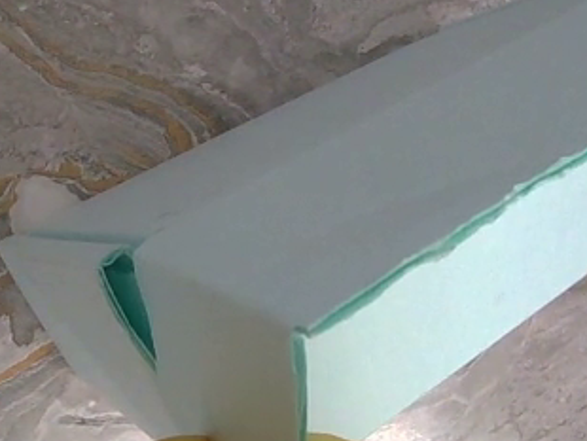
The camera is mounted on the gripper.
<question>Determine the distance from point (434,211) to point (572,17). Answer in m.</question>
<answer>Looks like 0.07 m.</answer>
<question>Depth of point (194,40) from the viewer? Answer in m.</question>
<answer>I'd estimate 0.21 m.</answer>
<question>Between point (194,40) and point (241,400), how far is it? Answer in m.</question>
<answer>That's roughly 0.14 m.</answer>
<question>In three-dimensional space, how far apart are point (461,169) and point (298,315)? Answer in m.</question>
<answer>The distance is about 0.04 m.</answer>
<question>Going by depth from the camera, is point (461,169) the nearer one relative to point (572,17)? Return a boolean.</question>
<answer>True</answer>
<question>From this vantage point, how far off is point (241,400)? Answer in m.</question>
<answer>About 0.09 m from the camera.</answer>
